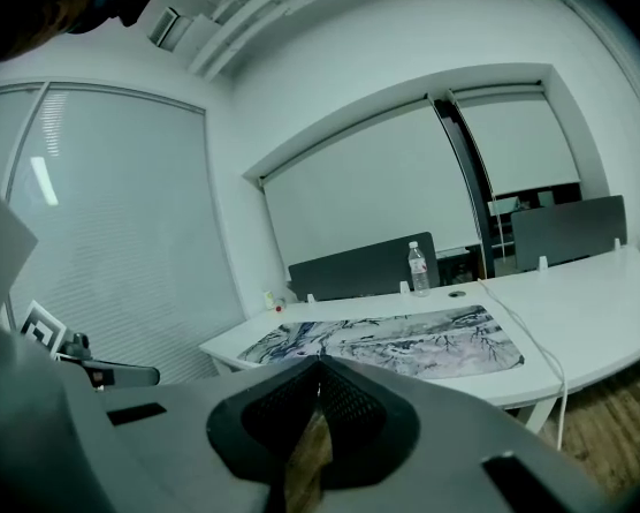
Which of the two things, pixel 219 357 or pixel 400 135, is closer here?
pixel 219 357

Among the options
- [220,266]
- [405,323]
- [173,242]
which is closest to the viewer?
[405,323]

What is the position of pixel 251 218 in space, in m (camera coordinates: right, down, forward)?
(-0.491, -0.276, 1.195)

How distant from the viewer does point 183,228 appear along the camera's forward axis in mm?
814

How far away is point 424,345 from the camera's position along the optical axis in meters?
0.354

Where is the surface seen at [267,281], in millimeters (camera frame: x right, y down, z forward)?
(-371, 178, 1195)

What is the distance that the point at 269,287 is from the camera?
1.200m

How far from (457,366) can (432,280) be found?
477 millimetres

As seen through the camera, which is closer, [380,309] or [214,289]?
[380,309]

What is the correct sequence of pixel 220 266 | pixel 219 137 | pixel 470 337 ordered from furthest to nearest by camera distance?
pixel 219 137, pixel 220 266, pixel 470 337

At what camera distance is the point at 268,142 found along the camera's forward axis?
1.051m

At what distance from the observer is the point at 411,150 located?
796mm

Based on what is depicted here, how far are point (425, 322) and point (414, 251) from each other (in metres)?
0.294

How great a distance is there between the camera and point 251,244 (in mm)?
1151

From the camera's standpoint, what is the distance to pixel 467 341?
299 millimetres

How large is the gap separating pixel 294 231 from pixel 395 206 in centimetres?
67.9

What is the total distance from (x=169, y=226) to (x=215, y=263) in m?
0.329

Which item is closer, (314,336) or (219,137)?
(314,336)

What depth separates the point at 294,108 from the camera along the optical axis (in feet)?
3.065

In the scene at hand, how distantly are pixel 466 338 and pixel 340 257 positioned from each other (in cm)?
63.9

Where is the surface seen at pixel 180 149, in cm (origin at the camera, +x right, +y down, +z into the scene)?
(-87.8, -68.9, 83.4)

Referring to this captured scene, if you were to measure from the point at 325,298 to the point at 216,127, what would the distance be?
1461 mm

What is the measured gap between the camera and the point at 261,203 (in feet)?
4.289
